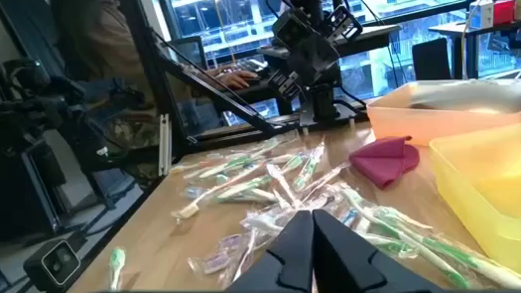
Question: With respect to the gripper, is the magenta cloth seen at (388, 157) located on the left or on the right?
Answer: Right

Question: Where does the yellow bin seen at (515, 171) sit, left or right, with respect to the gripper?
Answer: Right

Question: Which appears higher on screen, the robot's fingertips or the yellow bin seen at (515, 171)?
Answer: The yellow bin seen at (515, 171)

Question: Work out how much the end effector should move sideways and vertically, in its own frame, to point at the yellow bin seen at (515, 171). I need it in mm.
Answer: 284 mm right; 95 mm down

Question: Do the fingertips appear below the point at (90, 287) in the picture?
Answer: No

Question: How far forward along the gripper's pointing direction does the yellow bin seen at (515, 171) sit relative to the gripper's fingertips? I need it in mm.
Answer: ~284 mm

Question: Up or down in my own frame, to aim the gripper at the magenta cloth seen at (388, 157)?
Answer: Down

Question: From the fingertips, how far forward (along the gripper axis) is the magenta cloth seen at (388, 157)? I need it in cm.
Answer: ~38.9 cm

